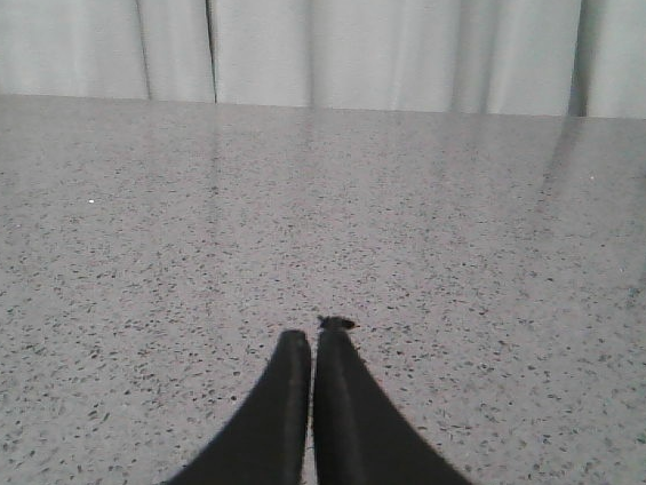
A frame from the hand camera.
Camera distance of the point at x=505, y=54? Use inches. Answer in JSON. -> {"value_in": 23.9}
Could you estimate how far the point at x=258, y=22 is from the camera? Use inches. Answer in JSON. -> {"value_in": 22.7}
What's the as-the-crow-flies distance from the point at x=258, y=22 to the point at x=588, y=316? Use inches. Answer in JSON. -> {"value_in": 17.3}
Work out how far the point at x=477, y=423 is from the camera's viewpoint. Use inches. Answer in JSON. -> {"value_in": 8.7}
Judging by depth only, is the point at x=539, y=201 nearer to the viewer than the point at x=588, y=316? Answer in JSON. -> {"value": false}
